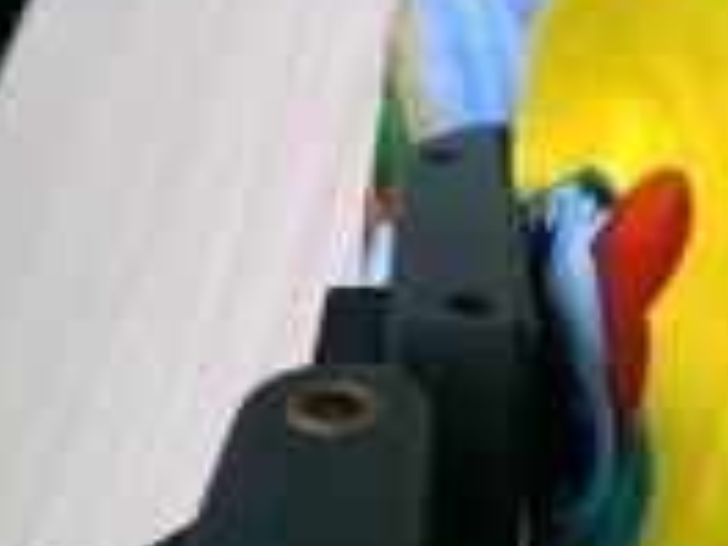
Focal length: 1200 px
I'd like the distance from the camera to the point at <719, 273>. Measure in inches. In this image, the depth of the point at <719, 273> is roughly 2.9 in.
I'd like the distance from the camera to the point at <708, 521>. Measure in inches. In this image, the depth of the point at <708, 521> is roughly 2.6 in.
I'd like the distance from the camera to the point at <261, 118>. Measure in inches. In this image, the depth of the point at <261, 118> is roughly 13.8 in.
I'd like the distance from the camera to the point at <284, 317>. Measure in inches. In this image, the depth of the point at <284, 317> is roughly 12.4 in.
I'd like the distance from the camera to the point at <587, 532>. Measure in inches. In this image, the depth of the point at <587, 532> is roughly 3.3 in.
